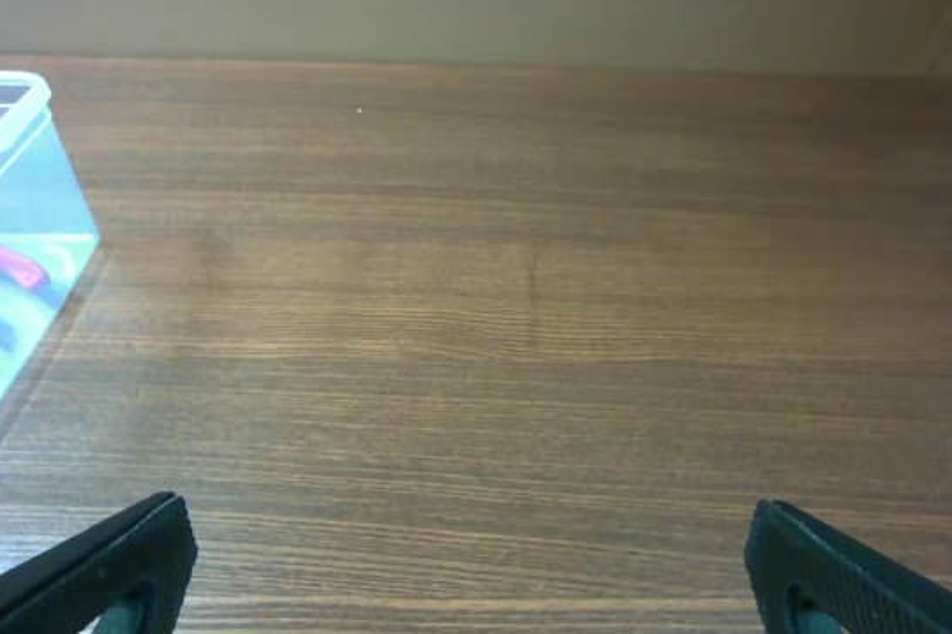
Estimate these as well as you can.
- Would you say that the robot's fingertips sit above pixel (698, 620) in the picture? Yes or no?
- Yes
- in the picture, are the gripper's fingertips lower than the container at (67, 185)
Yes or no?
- Yes
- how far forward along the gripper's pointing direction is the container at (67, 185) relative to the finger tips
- About 0.241 m
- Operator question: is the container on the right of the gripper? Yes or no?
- No
